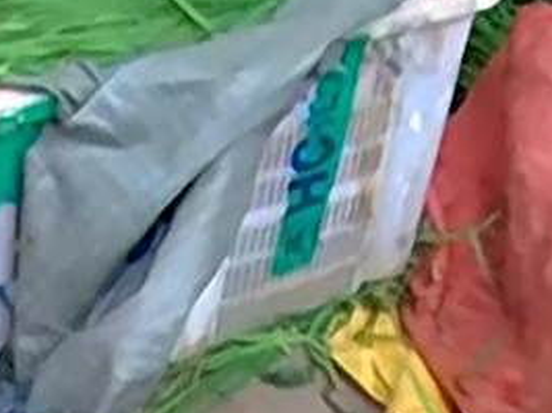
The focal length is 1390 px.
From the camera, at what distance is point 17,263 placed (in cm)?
116.0

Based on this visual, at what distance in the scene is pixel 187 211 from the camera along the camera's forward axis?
1.108 m

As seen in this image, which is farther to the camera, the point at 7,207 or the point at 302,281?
the point at 302,281

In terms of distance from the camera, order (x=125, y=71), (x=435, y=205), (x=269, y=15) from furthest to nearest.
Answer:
(x=435, y=205) → (x=269, y=15) → (x=125, y=71)

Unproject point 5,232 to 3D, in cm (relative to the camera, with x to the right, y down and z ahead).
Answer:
(-22.3, 2.1, 113.9)

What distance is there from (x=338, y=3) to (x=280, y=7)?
0.187 ft

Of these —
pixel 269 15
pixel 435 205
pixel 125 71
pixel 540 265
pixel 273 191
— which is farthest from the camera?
pixel 435 205

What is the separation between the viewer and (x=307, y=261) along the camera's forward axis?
4.824 feet

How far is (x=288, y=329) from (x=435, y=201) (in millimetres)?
330

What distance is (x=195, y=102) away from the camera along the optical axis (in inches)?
42.79

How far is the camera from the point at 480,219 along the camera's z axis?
1.655m

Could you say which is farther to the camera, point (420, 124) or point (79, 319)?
point (420, 124)

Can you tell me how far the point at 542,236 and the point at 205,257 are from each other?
54.8 cm

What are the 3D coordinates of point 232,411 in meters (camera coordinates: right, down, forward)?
(-0.043, 0.203, 1.381)

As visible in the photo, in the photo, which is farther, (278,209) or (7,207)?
(278,209)

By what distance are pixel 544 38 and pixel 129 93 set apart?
88.3 cm

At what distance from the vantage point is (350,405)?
4.577 ft

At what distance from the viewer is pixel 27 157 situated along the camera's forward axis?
110.4 centimetres

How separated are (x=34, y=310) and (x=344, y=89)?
1.189 feet

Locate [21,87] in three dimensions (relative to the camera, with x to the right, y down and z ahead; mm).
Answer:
(-198, -92, 1073)

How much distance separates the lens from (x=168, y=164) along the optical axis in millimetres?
1097

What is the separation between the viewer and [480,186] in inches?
65.88

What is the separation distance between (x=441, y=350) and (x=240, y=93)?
1.521 feet
